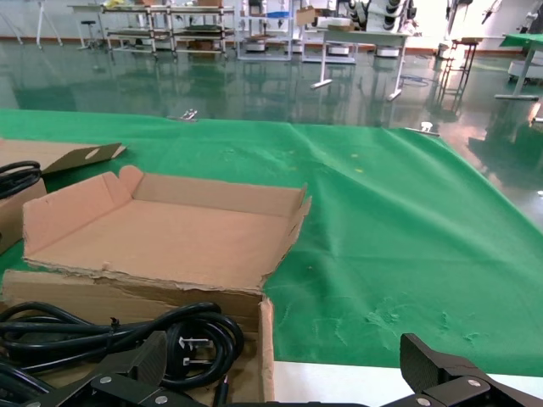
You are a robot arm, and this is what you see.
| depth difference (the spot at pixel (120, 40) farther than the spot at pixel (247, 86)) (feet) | 2.4 |
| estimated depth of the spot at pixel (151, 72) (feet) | 10.5 |
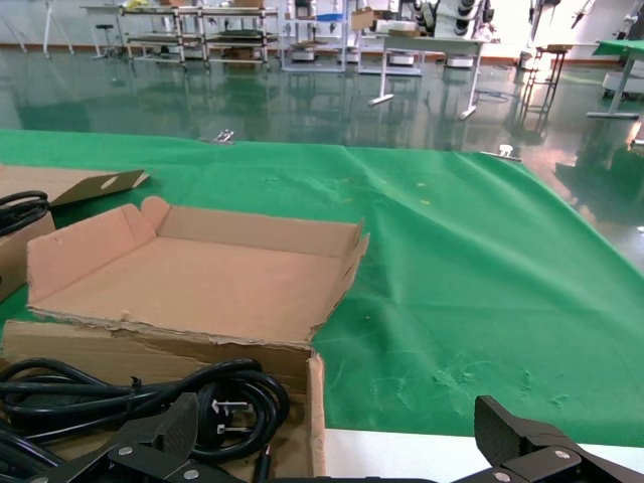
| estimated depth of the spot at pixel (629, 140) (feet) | 7.8 |
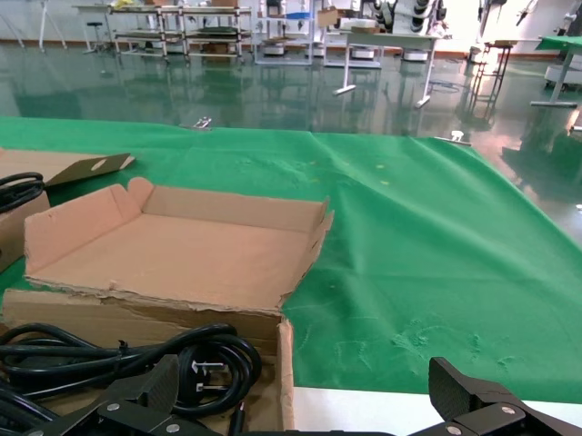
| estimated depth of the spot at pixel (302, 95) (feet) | 9.4 |
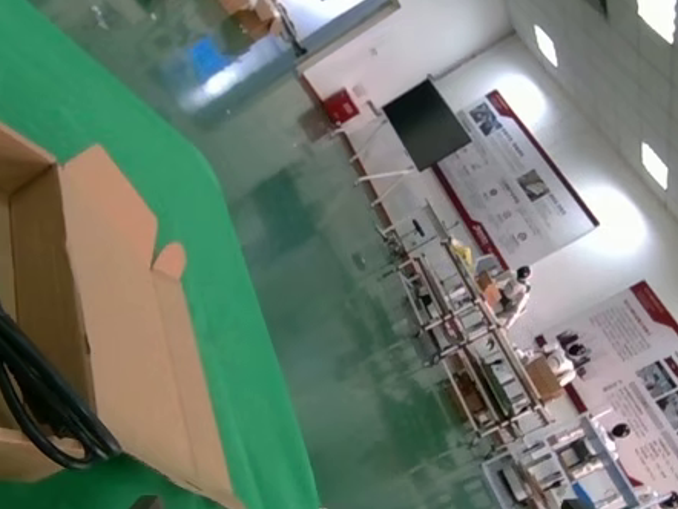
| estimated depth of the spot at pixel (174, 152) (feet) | 2.8 |
